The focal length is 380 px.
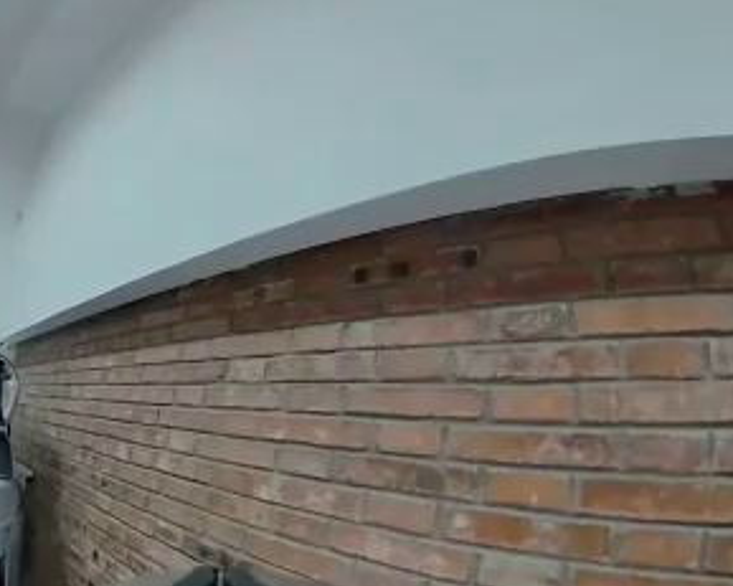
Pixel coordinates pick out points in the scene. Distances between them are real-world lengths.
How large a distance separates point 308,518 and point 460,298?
0.46 metres

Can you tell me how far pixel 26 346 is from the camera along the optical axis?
5.391 feet

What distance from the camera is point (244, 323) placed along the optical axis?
85.7 cm

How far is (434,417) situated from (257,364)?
39.6cm

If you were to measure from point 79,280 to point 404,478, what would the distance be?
1245mm

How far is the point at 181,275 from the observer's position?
893mm

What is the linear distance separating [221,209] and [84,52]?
2190 millimetres

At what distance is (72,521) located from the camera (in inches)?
35.42

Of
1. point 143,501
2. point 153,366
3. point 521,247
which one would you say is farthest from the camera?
point 153,366

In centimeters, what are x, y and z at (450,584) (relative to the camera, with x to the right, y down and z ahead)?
(15.4, 40.8, 48.4)

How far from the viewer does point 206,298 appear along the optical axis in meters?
0.96

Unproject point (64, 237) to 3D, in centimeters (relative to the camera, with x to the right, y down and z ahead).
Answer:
(-128.3, -31.9, 135.8)

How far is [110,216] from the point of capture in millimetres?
1140

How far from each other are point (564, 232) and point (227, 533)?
0.83 metres

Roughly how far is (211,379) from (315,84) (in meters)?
0.71

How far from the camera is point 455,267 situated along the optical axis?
2.267ft

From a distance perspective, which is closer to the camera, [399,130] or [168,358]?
[399,130]

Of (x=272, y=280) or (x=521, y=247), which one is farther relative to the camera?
(x=272, y=280)

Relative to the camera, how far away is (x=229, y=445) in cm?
74.5

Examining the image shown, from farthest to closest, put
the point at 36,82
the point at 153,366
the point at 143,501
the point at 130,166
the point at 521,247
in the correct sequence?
the point at 36,82, the point at 130,166, the point at 153,366, the point at 143,501, the point at 521,247

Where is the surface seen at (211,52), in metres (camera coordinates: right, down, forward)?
(-0.451, -0.842, 1.176)

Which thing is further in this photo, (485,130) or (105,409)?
(105,409)

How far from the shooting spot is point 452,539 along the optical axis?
0.51 m
